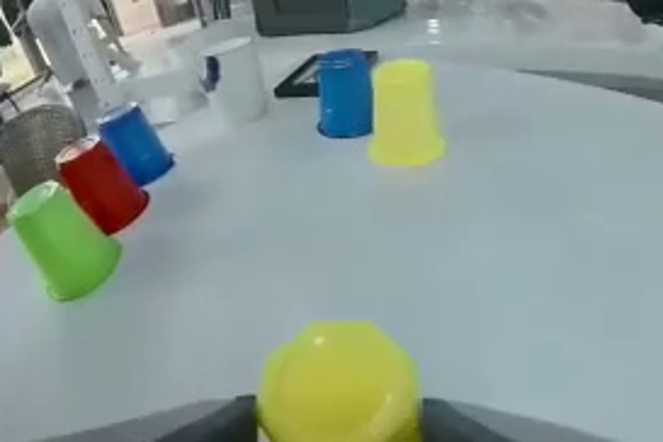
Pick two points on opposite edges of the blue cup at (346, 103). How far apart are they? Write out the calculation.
Actual span: about 8.4 cm
Edge pixels: (346, 52), (346, 137)
Apparent span = 137 - 52 = 85 px
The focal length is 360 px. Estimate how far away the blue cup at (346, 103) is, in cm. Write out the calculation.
Distance = focal length * actual span / apparent span = 360 * 8.4 / 85 = 35.6 cm
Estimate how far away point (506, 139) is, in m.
0.32
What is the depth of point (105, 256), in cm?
26.6
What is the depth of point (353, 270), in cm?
23.5
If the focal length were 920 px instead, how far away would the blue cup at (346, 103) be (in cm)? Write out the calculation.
Distance = focal length * actual span / apparent span = 920 * 8.4 / 85 = 90.9 cm
